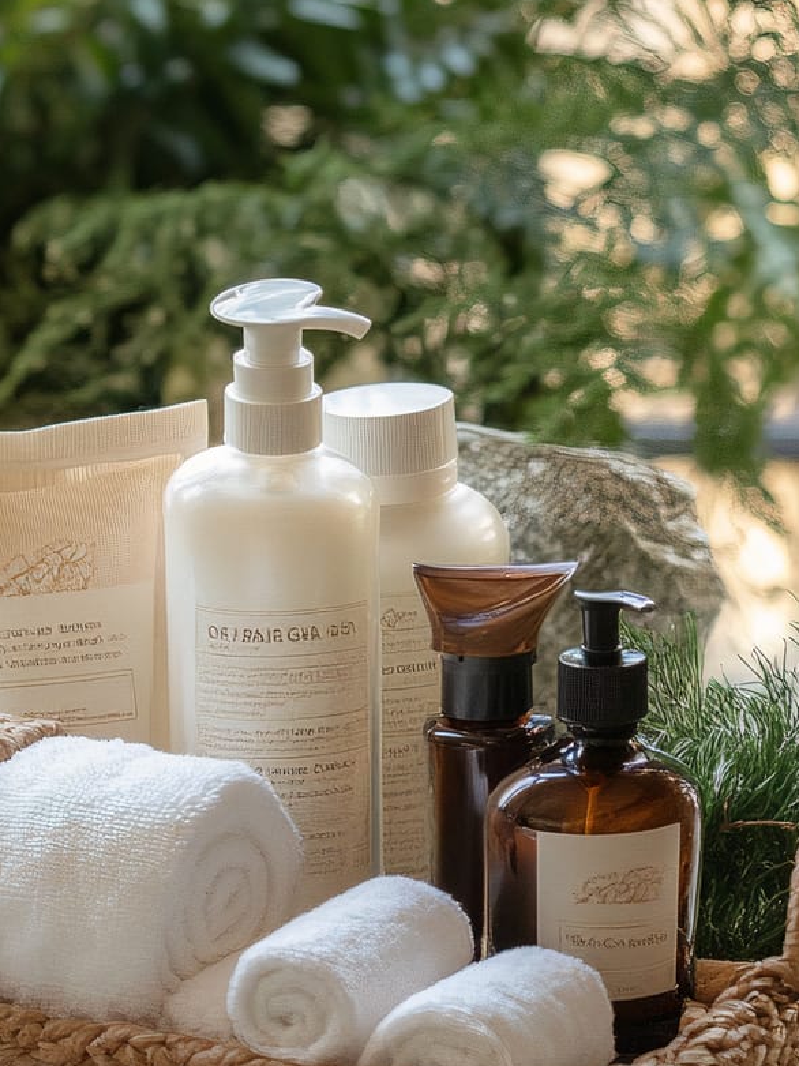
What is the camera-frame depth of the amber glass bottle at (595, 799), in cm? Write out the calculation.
Edge pixels: (621, 593), (621, 1057)
Real span parallel to the image plane: about 13.6 cm
Apparent span = 1057 - 593 = 464 px
Focal length: about 4560 px
Depth = focal length * real span / apparent span = 4560 * 13.6 / 464 = 133.7 cm
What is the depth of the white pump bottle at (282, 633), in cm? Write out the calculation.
Edge pixels: (301, 279), (301, 909)
Real span parallel to the image plane: about 19.5 cm
Apparent span = 909 - 279 = 630 px
Depth = focal length * real span / apparent span = 4560 * 19.5 / 630 = 141.1 cm
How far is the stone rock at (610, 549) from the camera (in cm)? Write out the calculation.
Edge pixels: (458, 425), (553, 711)
Real span parallel to the image plane: about 10.6 cm
Apparent span = sqrt((553 - 458)^2 + (711 - 425)^2) = 301 px
Depth = focal length * real span / apparent span = 4560 * 10.6 / 301 = 160.6 cm
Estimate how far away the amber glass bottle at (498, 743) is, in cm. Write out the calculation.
Edge pixels: (472, 567), (479, 953)
Real span parallel to the image plane: about 11.8 cm
Apparent span = sqrt((479 - 472)^2 + (953 - 567)^2) = 386 px
Depth = focal length * real span / apparent span = 4560 * 11.8 / 386 = 139.4 cm
